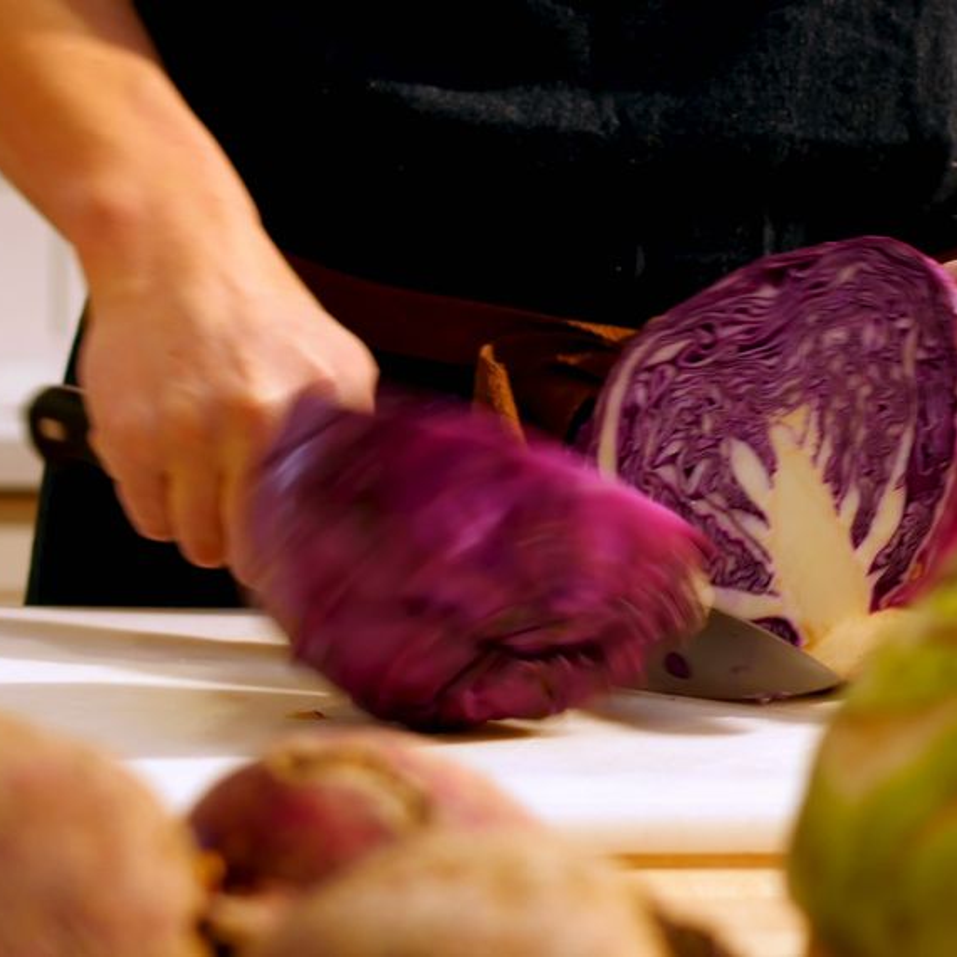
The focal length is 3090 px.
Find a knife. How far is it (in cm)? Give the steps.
Position in the image: (665, 669)
Edge pixels: (27, 415), (825, 690)
Span in the image = sqrt((825 - 27)**2 + (690 - 415)**2) = 844 px
Physical span ~ 32.7 cm
Depth = focal length * physical span / span in the image = 3090 * 32.7 / 844 = 119.7 cm
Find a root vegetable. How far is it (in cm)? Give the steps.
Position in the image: (331, 815)
Edge pixels: (212, 850), (487, 778)
Span in the image = sqrt((487 - 212)**2 + (850 - 778)**2) = 284 px
Physical span ~ 6.7 cm
Depth = focal length * physical span / span in the image = 3090 * 6.7 / 284 = 72.9 cm
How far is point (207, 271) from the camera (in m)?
1.200
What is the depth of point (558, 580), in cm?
111.2
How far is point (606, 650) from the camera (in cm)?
113.2
